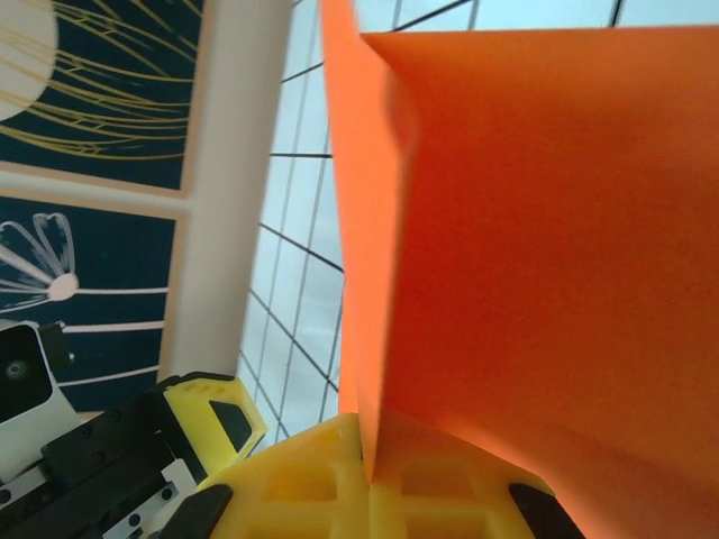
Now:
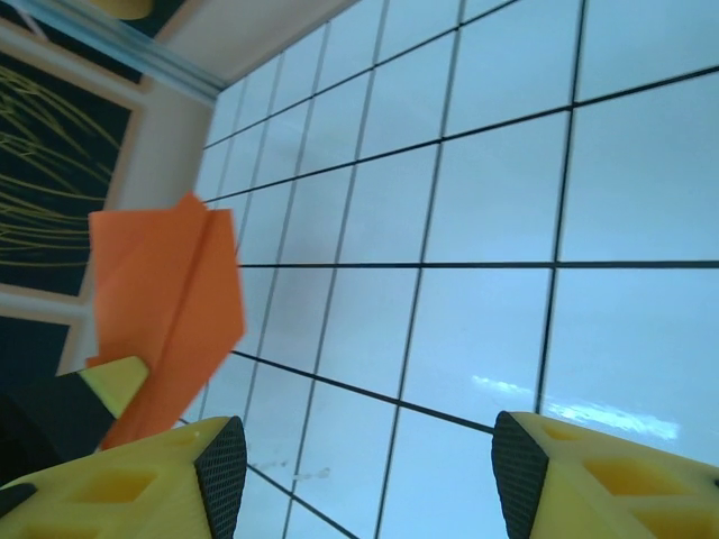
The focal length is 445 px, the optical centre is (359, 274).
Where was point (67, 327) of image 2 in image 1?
[174, 221]
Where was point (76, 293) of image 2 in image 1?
[178, 187]
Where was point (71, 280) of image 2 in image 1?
[170, 173]
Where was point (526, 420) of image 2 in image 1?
on the gripper
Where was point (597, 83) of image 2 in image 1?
out of view
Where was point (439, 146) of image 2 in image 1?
out of view
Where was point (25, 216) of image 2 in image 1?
[117, 105]
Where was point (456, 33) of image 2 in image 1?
out of view
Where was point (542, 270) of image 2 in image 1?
out of view
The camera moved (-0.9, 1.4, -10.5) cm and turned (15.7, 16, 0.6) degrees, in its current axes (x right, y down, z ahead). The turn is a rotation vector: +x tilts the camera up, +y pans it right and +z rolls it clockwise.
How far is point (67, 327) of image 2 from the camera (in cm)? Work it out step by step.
Same point in image 1: (174, 221)
Lens distortion: small
With the camera's turn undone = (174, 221) rotated by (-15.7, -16, -0.6) degrees = (2, 349)
Shift in x = 2 - 67 = -65 px
Pixels from centre = 2 - 359 = -357 px
Depth = (focal length * move right - pixels from centre * move ahead) / shift = (445 * (-0.9) - (-357) * (-10.5)) / (-65) = (-400.5 - 3748.5) / (-65) = -4149 / (-65) = 63.8 cm
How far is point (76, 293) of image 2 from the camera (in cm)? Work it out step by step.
Same point in image 1: (178, 187)
Lens distortion: small
With the camera's turn undone = (178, 187) rotated by (-15.7, -16, -0.6) degrees = (14, 310)
Shift in x = 14 - 76 = -62 px
Pixels from centre = 14 - 359 = -345 px
Depth = (focal length * move right - pixels from centre * move ahead) / shift = (445 * (-0.9) - (-345) * (-10.5)) / (-62) = (-400.5 - 3622.5) / (-62) = -4023 / (-62) = 64.9 cm
